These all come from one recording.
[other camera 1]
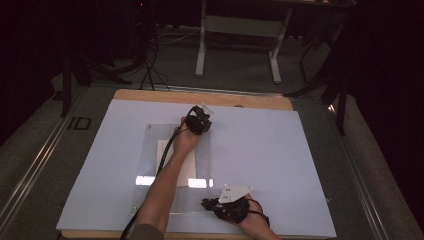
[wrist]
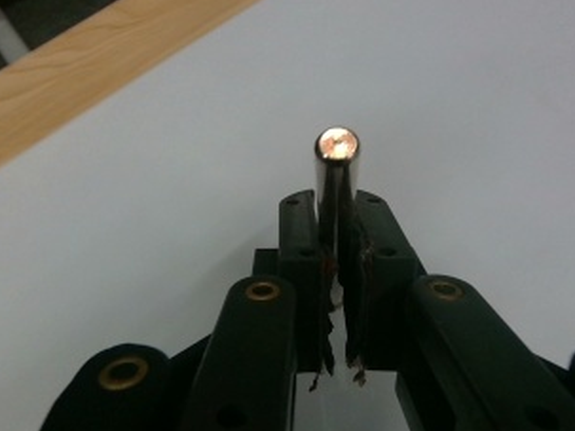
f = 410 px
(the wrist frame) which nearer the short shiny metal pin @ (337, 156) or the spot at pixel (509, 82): the short shiny metal pin @ (337, 156)
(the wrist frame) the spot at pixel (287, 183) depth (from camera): 14.8 cm
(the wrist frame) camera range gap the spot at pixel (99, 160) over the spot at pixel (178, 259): 2.5 cm
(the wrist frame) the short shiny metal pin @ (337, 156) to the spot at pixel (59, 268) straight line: 11.7 cm
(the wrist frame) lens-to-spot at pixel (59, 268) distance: 14.5 cm
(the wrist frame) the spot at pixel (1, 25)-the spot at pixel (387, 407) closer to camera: the spot at pixel (387, 407)
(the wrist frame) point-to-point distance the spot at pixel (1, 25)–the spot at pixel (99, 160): 153.2 cm
